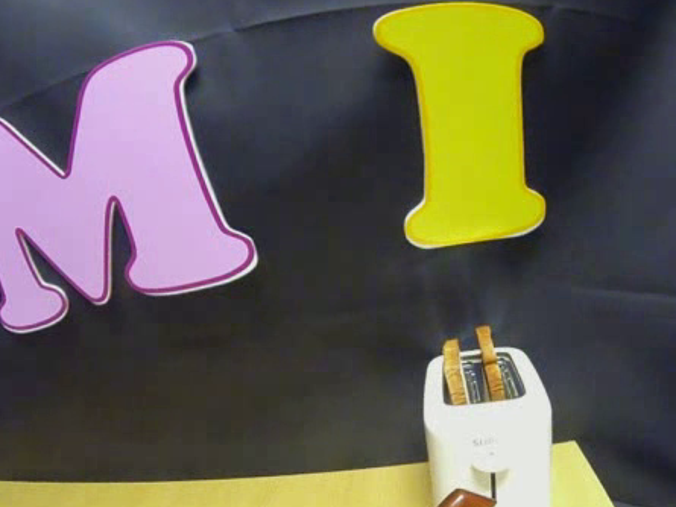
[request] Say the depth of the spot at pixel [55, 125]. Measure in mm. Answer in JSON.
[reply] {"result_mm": 451}
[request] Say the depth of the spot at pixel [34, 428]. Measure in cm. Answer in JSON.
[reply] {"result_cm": 59.7}
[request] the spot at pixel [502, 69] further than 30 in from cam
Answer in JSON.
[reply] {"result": false}
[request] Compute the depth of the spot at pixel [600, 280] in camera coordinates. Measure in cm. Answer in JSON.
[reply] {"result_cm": 53.2}
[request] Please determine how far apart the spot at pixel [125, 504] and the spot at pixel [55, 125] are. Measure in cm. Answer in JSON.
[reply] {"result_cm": 60.2}
